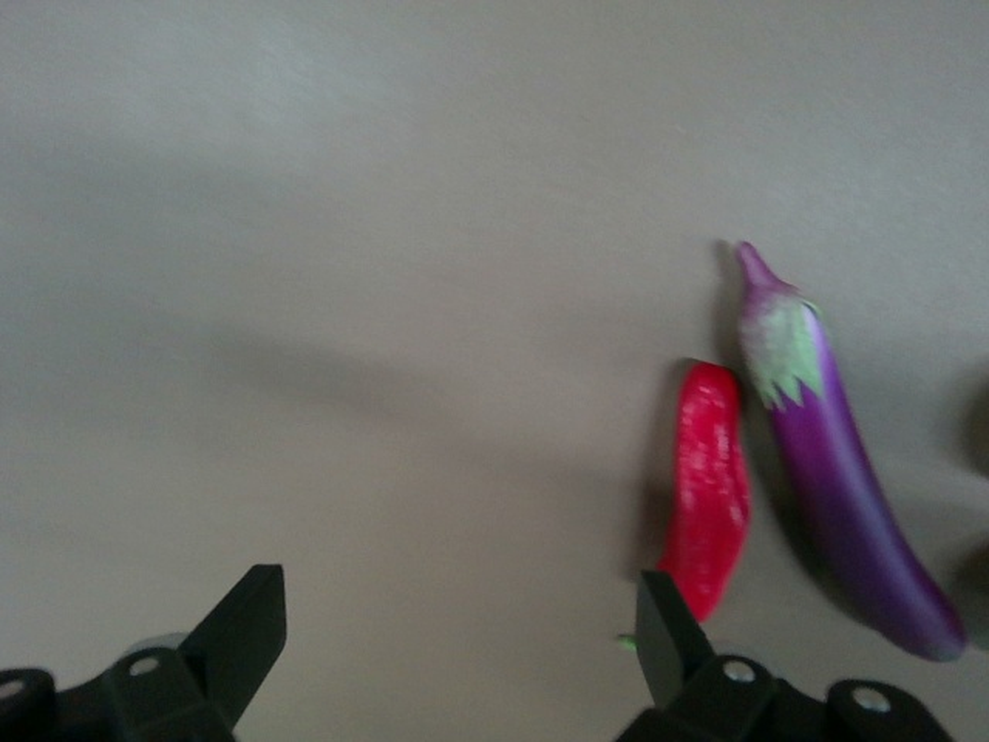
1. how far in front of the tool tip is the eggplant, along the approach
Approx. 0.121 metres.
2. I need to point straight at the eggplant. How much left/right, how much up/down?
0.174 metres to the right and 0.003 metres up to line up with the eggplant.
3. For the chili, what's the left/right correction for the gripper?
Best guess: 0.112 metres to the right.
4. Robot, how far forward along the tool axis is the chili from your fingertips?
Looks like 0.128 metres.
